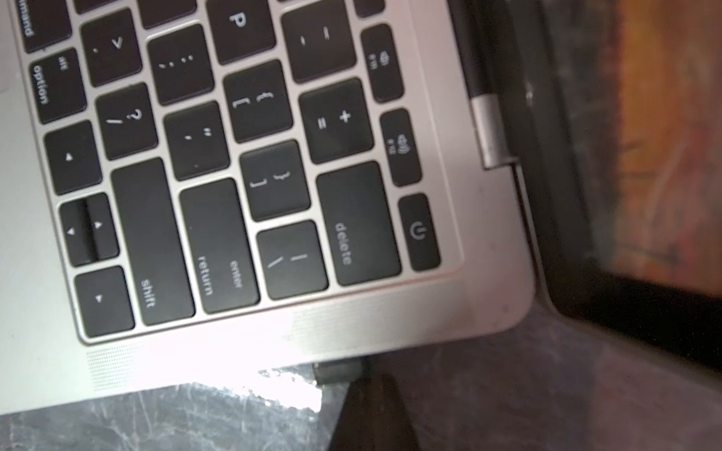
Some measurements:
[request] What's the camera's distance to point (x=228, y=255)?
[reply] 3.8 in.
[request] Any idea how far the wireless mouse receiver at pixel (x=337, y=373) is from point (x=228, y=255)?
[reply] 1.6 in.
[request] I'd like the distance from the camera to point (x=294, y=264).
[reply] 3.6 in.
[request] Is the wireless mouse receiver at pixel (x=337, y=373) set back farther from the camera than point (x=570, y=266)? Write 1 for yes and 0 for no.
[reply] 1
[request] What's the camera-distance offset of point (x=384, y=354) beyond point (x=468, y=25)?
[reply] 0.9 in.
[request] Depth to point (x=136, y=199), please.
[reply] 3.9 in.
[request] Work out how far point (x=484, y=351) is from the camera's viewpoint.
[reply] 3.8 in.
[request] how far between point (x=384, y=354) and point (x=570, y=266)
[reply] 2.0 in.
